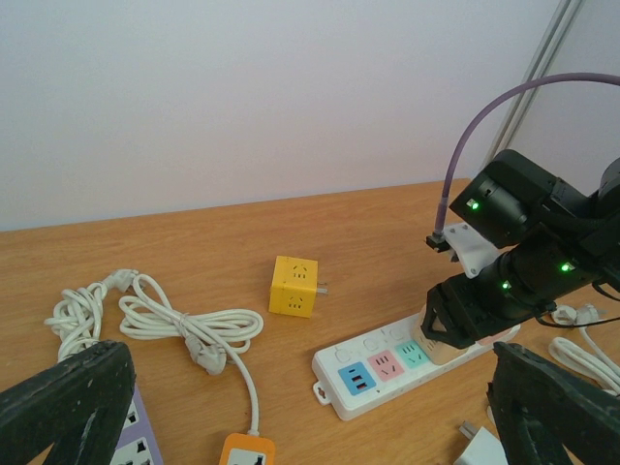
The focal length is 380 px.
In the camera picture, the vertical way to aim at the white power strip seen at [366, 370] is down.
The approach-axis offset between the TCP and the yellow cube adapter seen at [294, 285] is 34 centimetres.
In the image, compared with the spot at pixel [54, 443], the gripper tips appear higher.
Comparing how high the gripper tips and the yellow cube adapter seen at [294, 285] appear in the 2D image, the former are lower.
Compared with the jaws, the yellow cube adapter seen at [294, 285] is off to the left.
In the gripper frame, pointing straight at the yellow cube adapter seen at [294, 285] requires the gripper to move down.
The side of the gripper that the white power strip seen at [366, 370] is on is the right.
